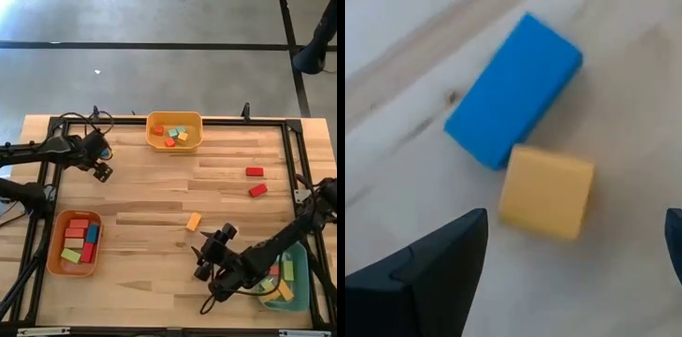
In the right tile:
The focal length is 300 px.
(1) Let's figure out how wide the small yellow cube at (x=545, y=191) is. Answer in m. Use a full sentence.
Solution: The span of the small yellow cube at (x=545, y=191) from edge to edge is 0.031 meters.
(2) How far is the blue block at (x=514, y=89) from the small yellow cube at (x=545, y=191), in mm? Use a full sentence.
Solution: The real-world distance between the blue block at (x=514, y=89) and the small yellow cube at (x=545, y=191) is approximately 43 millimeters.
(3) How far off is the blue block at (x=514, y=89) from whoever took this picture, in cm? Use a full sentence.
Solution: The blue block at (x=514, y=89) is at a depth of 12.0 centimeters.
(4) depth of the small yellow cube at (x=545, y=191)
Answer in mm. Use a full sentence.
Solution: The estimated depth of the small yellow cube at (x=545, y=191) from the camera is 109 millimeters.
